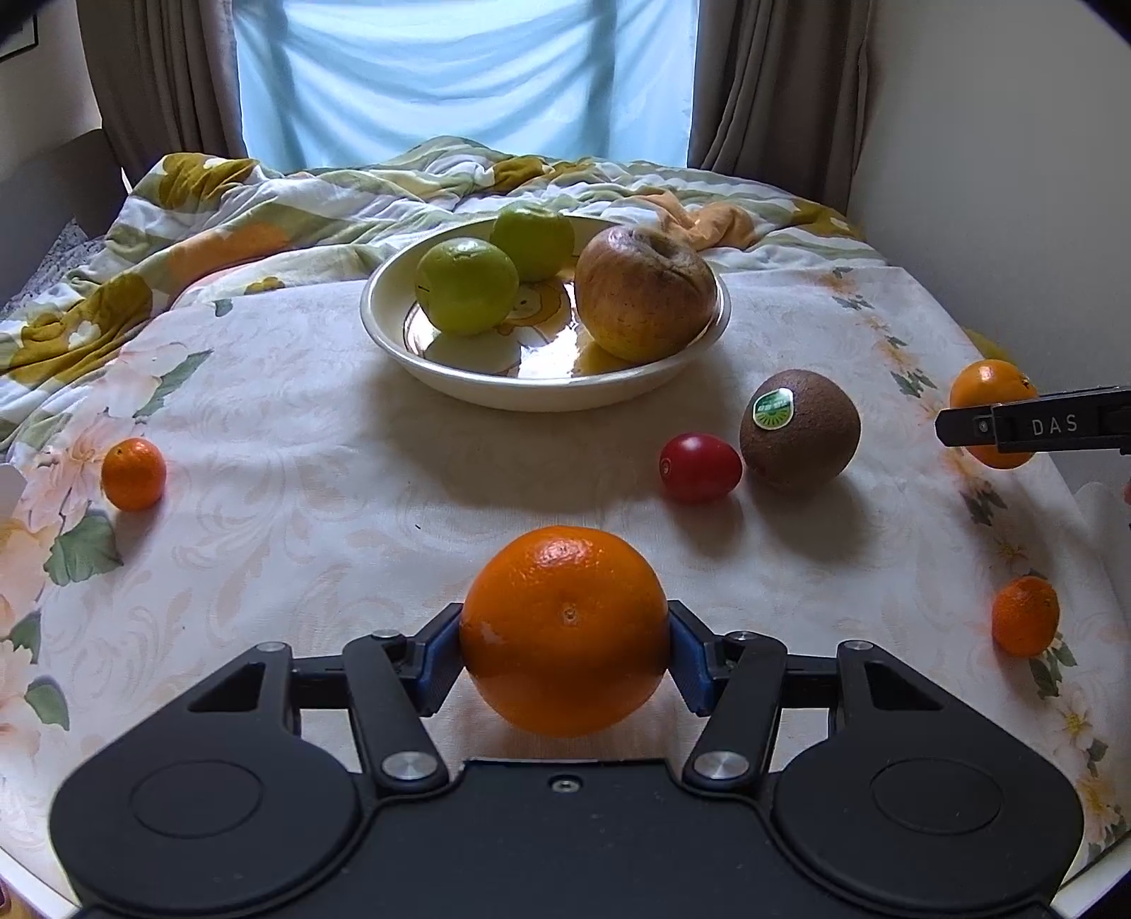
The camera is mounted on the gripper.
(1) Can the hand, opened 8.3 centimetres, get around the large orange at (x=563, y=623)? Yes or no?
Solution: Yes.
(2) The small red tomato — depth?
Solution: About 19.8 centimetres.
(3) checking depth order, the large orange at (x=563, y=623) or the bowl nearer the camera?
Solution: The large orange.
